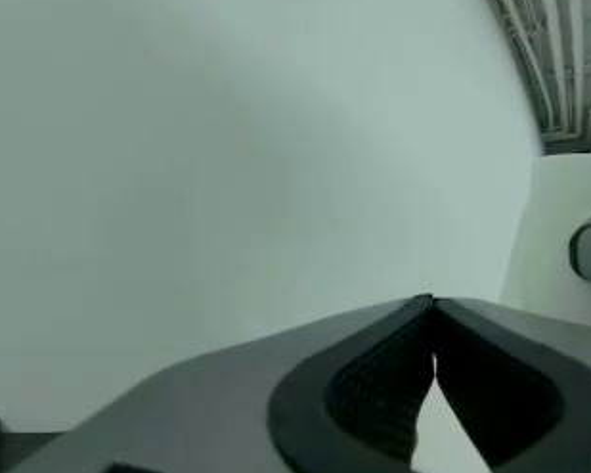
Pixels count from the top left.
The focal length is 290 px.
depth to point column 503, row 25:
44.2 inches.
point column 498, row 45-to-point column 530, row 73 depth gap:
24.9 inches.
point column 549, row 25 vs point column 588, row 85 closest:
Point column 549, row 25.
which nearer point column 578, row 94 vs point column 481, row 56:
Point column 481, row 56.
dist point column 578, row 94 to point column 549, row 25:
47.0 inches.
